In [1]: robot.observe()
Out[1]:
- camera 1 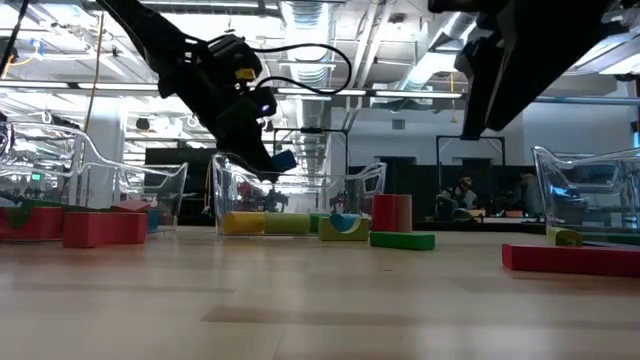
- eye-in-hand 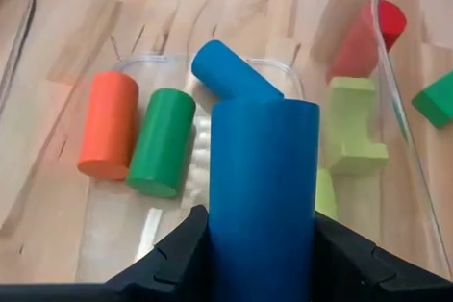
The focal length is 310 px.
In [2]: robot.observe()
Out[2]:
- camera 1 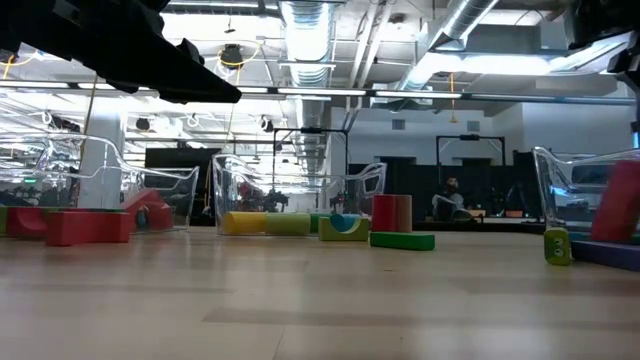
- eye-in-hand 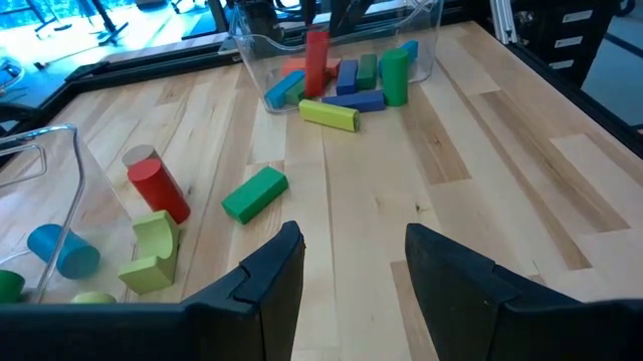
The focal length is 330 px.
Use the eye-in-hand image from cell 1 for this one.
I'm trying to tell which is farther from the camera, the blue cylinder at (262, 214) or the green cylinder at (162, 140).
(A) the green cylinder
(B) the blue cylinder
(A)

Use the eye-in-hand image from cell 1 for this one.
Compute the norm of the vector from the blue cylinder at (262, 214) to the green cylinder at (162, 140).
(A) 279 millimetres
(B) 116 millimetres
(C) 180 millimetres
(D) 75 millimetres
(B)

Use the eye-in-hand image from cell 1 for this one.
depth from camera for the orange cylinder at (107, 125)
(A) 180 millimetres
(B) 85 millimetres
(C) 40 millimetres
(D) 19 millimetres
(A)

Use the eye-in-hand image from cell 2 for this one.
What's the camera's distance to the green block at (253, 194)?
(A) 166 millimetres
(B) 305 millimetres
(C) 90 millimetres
(B)

